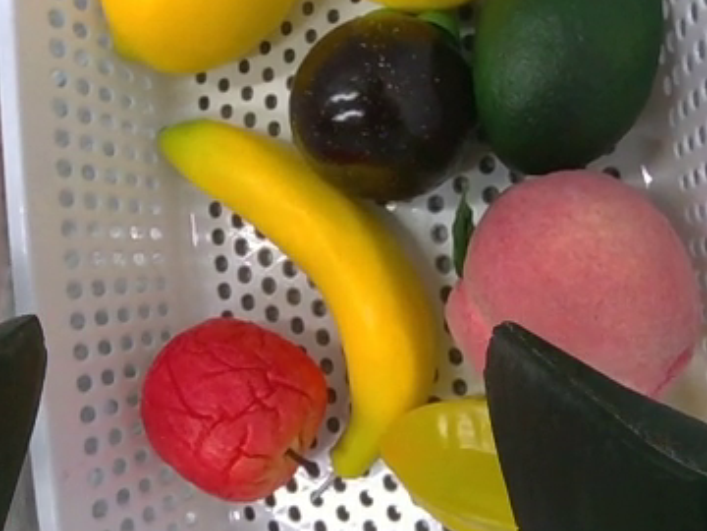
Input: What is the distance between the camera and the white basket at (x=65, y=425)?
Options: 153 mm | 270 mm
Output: 270 mm
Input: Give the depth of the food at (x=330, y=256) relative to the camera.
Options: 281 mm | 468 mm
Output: 281 mm
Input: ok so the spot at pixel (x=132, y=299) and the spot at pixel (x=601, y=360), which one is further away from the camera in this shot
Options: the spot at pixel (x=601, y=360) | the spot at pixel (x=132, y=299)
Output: the spot at pixel (x=132, y=299)
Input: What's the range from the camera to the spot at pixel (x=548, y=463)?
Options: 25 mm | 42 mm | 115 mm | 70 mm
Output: 115 mm
